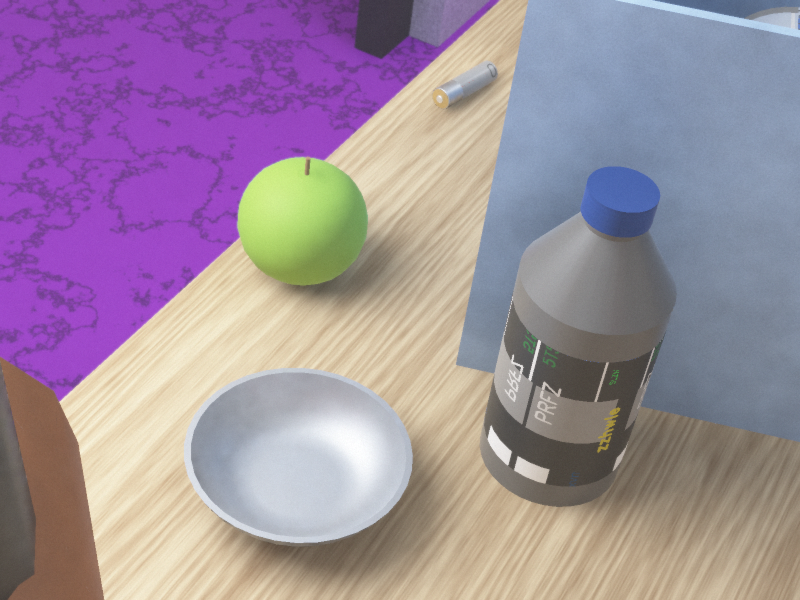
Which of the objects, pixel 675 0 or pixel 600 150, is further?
pixel 675 0

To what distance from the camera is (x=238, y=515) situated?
596mm

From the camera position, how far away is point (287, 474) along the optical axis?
62.2 cm

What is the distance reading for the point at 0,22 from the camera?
242.8 centimetres

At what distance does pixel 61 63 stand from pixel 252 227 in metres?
1.78

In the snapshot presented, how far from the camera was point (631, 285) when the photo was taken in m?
0.55

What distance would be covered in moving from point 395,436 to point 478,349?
0.08 m

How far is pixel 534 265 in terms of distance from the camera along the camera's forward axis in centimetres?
57.0

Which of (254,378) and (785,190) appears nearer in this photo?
(785,190)

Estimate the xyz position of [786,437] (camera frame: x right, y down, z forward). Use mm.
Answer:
(194, 69, 678)

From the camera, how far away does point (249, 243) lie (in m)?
0.69

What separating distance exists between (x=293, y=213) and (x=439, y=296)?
99 millimetres

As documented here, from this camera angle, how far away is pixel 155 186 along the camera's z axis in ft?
7.02

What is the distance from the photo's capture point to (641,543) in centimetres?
62.0

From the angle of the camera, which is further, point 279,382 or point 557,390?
point 279,382

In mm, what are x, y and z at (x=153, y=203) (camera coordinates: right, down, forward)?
(-384, -150, 2107)

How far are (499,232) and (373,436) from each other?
112mm
